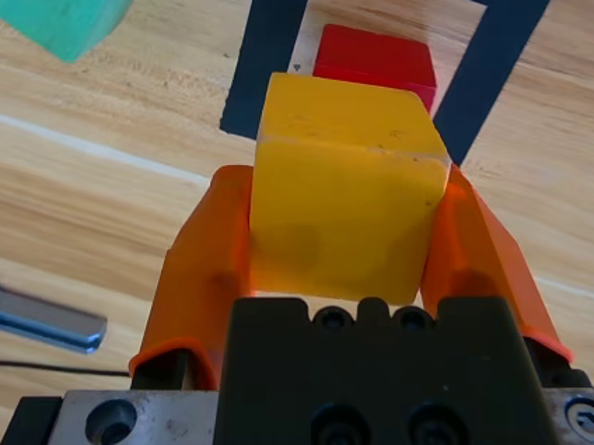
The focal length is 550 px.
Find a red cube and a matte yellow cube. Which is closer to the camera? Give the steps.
Red cube: pixel (353, 55), depth ≈ 18.3 cm
Matte yellow cube: pixel (353, 163), depth ≈ 11.8 cm
Depths: 11.8 < 18.3
Closer: matte yellow cube
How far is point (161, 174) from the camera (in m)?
0.250
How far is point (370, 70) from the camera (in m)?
0.174
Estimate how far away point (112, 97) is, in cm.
23.2
